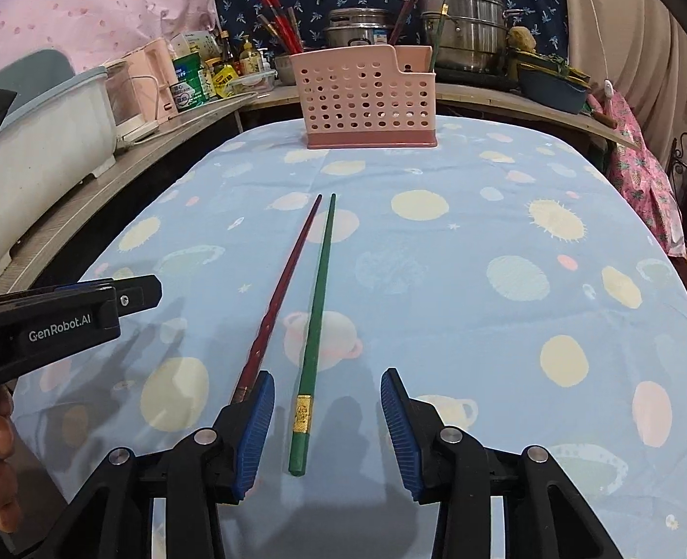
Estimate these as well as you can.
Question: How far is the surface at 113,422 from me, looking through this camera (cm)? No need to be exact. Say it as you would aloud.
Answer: Thirteen centimetres.

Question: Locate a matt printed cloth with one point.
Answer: 472,279

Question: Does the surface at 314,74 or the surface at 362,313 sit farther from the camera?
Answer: The surface at 314,74.

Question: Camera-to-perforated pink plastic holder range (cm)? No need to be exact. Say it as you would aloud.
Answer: Thirty-five centimetres.

